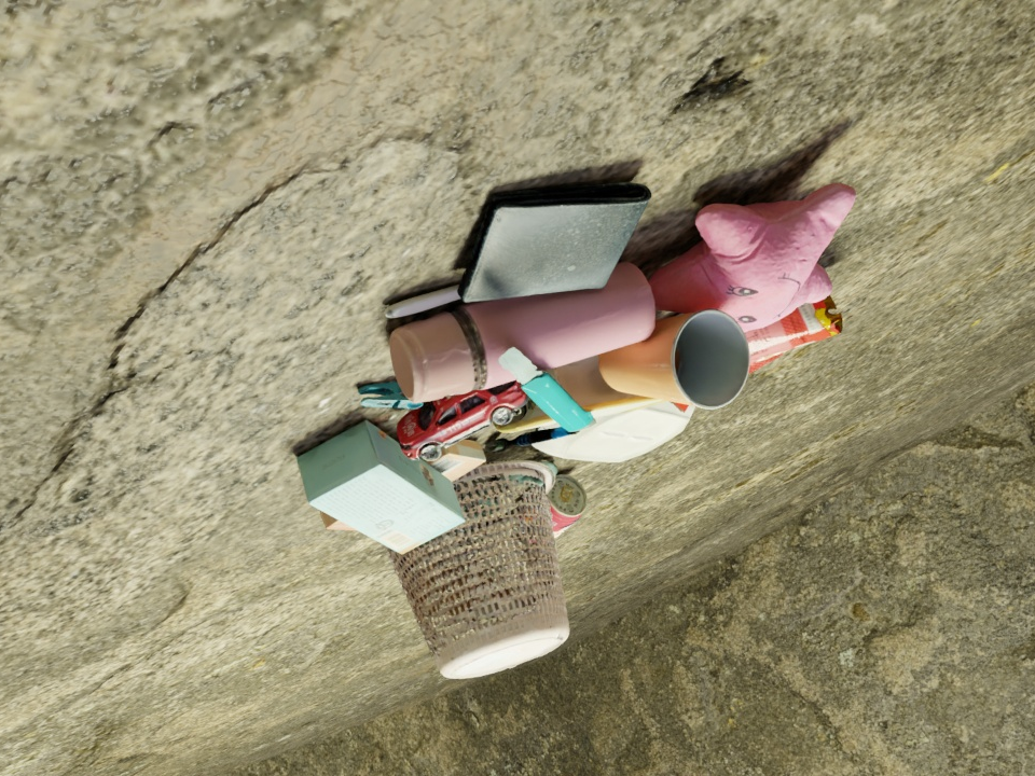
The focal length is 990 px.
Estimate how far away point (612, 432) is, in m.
1.145
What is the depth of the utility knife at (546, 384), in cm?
76.6
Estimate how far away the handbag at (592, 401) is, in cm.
95.2
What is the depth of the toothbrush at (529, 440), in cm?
98.0
